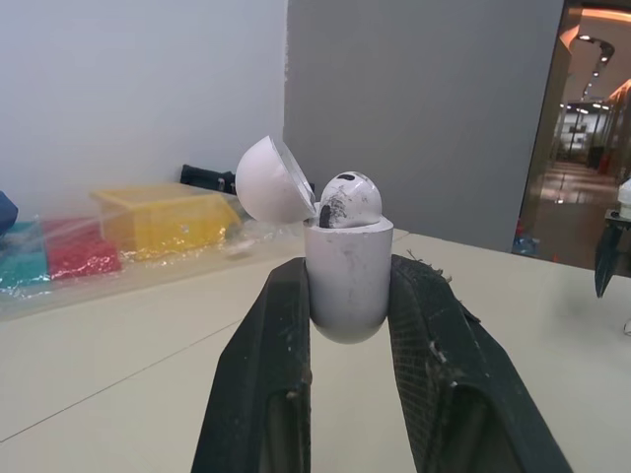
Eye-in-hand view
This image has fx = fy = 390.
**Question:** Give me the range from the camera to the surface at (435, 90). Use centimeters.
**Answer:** The depth is 79.9cm.

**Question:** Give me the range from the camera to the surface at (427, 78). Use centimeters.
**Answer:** The depth is 79.9cm.

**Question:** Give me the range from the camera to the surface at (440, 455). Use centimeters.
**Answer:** The depth is 6.5cm.

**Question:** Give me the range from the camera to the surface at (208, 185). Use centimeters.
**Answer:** The depth is 70.5cm.

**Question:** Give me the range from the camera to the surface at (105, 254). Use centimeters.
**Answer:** The depth is 45.7cm.

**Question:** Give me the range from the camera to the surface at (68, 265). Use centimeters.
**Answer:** The depth is 42.5cm.

